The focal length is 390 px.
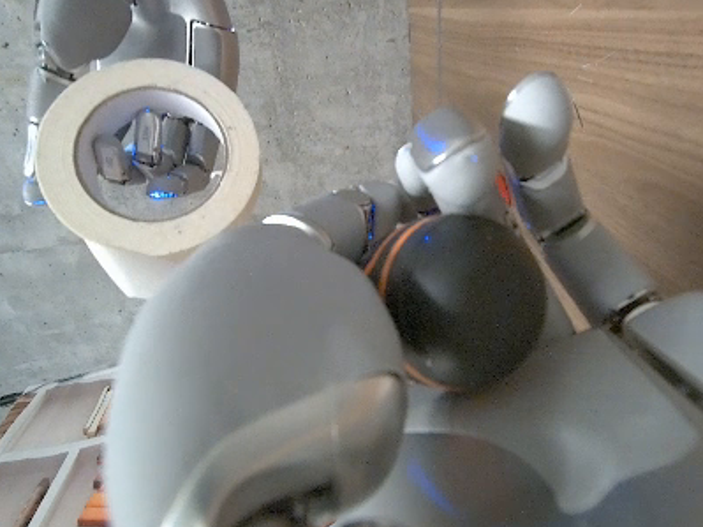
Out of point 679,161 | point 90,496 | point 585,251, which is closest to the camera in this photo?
point 585,251

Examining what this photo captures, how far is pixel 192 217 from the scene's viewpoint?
240 millimetres

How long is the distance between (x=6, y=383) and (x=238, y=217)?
1213mm

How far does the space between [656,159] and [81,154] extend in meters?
0.332

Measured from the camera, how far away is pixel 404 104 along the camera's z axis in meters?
0.856

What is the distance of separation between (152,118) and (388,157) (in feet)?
2.269

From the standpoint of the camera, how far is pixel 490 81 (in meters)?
0.420

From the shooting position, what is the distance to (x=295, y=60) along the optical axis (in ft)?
2.643

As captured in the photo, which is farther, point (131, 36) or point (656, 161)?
point (131, 36)

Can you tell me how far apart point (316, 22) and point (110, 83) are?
632 mm

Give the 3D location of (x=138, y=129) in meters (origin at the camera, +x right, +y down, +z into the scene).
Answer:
(-0.133, -0.078, 0.266)

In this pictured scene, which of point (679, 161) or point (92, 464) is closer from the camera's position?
point (679, 161)

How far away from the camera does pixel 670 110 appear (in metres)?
0.194

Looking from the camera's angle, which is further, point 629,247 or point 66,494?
point 66,494

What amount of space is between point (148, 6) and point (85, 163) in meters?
0.111

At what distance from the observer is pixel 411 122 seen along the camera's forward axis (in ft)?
2.870

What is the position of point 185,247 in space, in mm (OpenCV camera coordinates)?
(-92, -8, 236)

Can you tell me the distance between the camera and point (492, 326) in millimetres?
66

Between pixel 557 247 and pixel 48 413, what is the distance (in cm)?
100.1

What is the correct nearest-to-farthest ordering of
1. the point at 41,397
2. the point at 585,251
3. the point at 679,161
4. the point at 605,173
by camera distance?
the point at 585,251 < the point at 679,161 < the point at 605,173 < the point at 41,397

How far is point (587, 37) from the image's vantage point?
25.2 centimetres

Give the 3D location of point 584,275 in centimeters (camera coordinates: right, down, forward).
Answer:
(6.3, 0.3, 9.9)

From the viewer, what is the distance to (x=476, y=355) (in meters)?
0.066
